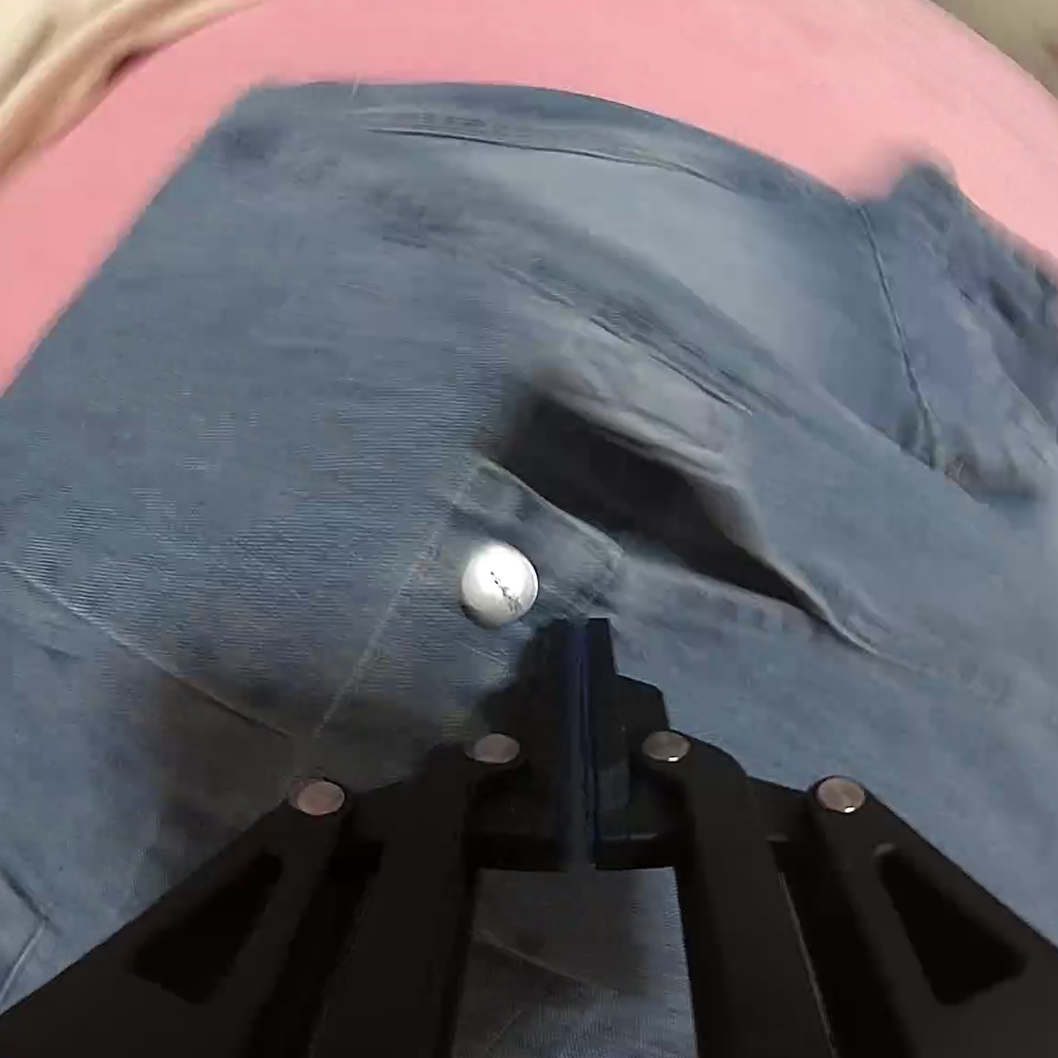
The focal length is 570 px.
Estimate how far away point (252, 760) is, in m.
0.10
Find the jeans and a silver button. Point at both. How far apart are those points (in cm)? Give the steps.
Jeans: pixel (561, 276), depth ≈ 15.0 cm
Silver button: pixel (499, 580), depth ≈ 11.7 cm
Difference across the image ≈ 7.9 cm
Depth difference = 15.0 - 11.7 = 3.3 cm
Distance = √(difference across the image² + depth difference²) = √(7.9² + 3.3²) = 8.6 cm
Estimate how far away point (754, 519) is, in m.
0.14
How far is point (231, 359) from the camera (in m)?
0.12
